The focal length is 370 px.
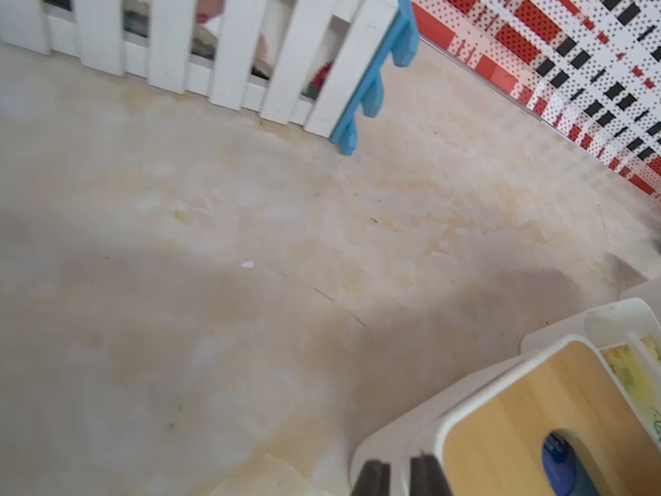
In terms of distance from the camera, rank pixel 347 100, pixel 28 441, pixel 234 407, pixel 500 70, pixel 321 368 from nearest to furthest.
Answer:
pixel 28 441 < pixel 234 407 < pixel 321 368 < pixel 347 100 < pixel 500 70

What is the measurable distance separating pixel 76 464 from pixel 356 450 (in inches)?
4.78

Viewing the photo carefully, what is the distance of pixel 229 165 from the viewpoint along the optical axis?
0.825ft

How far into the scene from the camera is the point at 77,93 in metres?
0.23

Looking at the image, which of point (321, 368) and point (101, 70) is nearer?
point (321, 368)

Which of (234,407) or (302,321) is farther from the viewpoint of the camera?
(302,321)

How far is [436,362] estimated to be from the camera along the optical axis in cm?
24.9

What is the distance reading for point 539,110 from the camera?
53.0 centimetres

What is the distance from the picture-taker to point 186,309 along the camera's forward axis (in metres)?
0.20

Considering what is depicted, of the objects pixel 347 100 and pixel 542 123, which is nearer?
pixel 347 100

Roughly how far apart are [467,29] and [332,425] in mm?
483

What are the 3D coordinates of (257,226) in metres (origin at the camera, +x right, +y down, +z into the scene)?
(-0.042, -0.012, 0.240)

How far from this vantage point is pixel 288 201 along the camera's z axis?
257 mm

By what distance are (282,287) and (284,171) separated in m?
0.08

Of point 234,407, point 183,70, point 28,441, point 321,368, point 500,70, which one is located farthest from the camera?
point 500,70

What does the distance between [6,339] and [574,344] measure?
0.822 feet

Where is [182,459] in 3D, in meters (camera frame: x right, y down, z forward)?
(-0.063, 0.087, 0.174)

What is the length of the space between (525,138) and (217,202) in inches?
15.47

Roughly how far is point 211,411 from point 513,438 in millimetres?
137

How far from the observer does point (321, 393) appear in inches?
8.24

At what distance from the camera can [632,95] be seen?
49.7cm

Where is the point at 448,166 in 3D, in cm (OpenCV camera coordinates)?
(11.5, -7.3, 35.1)

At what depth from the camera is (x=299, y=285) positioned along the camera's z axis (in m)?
0.23
